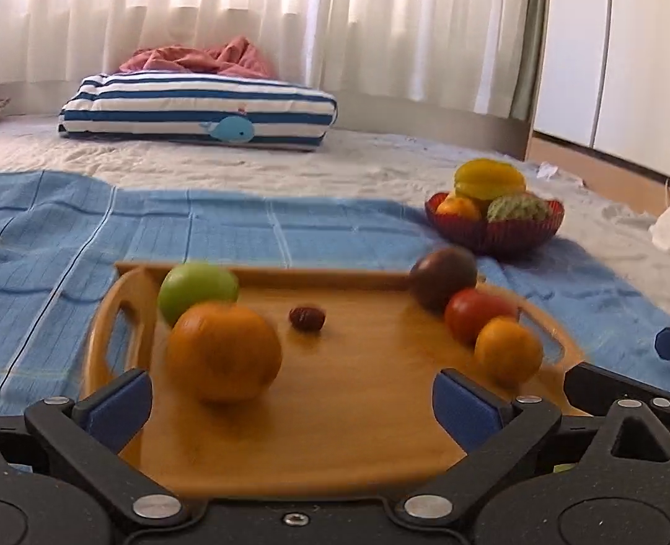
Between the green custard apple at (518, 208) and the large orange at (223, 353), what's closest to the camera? The large orange, I think.
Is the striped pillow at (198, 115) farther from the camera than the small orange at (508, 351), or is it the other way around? The more distant is the striped pillow.
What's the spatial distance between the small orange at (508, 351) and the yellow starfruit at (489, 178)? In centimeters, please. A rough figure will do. Around 40 cm, point to point.
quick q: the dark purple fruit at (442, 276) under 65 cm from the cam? yep
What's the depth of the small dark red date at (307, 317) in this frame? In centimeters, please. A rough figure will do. About 36 cm.
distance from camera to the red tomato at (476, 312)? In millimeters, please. It's roughly 366 mm from the lens.
